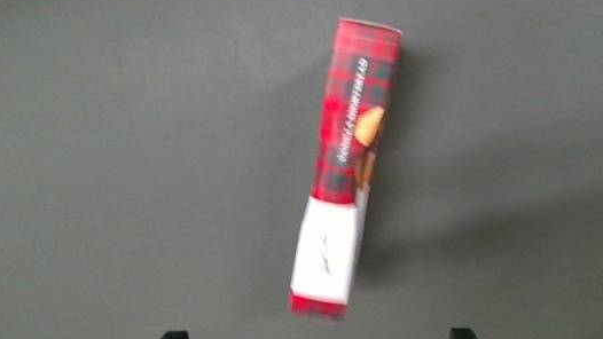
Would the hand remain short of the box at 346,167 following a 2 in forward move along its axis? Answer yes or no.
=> yes
